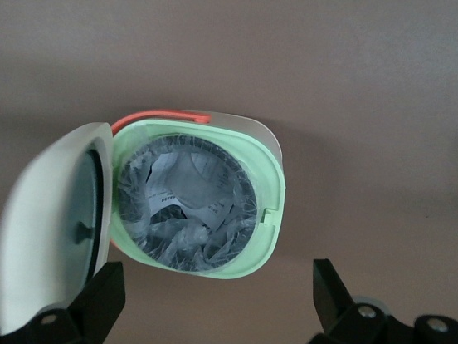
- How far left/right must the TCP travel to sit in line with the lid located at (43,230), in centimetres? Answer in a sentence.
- Centering the tool tip on the lid located at (43,230) calls for a sideways translation of 12.5 cm left.
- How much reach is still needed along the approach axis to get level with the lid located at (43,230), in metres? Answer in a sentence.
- The approach depth from the fingertips to the lid located at (43,230) is about 0.058 m.
